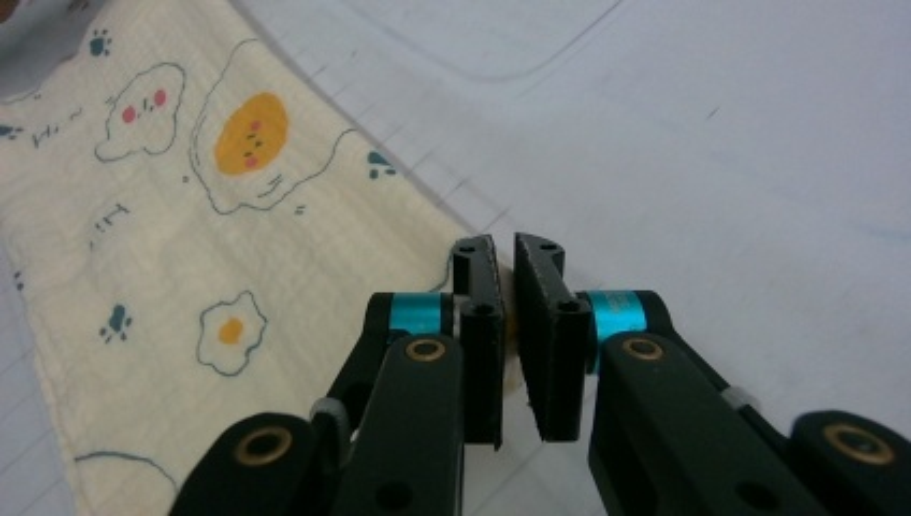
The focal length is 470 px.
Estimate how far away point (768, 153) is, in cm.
14.2
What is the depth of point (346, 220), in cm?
17.0
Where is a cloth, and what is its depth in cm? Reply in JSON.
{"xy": [213, 220], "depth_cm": 18.8}
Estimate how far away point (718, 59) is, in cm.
16.1
